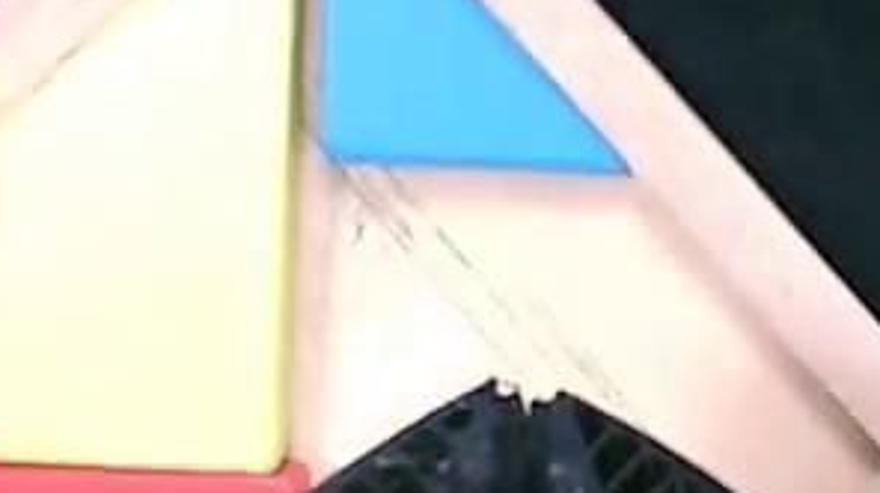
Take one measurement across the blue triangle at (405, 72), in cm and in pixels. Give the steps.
Real size: about 2.5 cm
Endpoints: (321, 149), (482, 3)
Apparent size = sqrt((482 - 321)^2 + (149 - 3)^2) = 217 px
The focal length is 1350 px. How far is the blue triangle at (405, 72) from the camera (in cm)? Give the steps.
Distance = focal length * real size / apparent size = 1350 * 2.5 / 217 = 15.6 cm
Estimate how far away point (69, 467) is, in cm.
15.7
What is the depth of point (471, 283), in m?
0.16
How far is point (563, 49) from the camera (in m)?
0.15
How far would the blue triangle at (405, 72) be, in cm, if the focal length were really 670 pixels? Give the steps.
Distance = focal length * real size / apparent size = 670 * 2.5 / 217 = 7.7 cm
